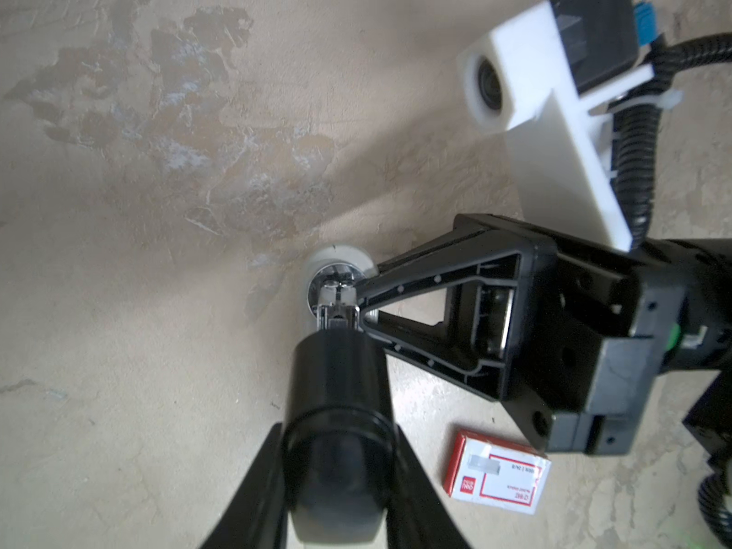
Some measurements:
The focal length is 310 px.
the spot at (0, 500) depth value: 0.15 m
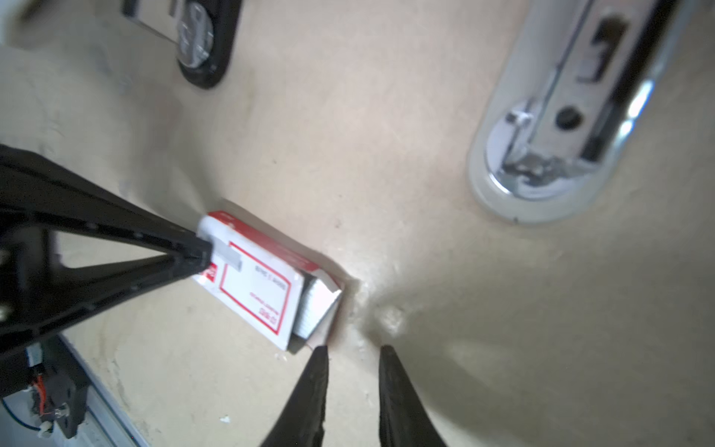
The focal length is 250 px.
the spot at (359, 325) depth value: 0.11 m
